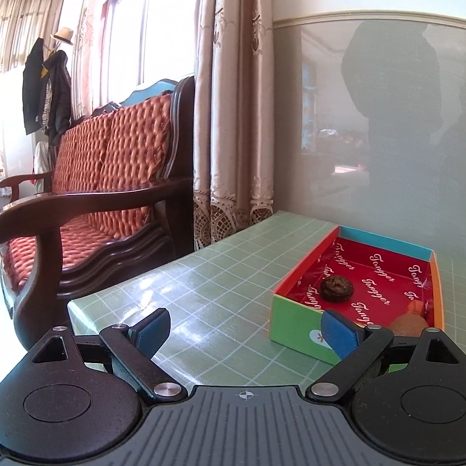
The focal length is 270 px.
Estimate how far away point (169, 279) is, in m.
0.36
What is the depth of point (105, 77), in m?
1.39
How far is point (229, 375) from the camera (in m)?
0.22
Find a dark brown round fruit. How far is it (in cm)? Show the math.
Pixel: (337, 288)
Edges: (336, 275), (336, 302)
Size in pixels = 302 − 275 = 27 px
Actual size ≈ 3.4 cm
Depth = focal length × actual size / size in pixels = 270 × 3.4 / 27 = 34.0 cm
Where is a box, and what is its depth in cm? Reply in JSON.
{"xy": [389, 272], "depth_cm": 39.6}
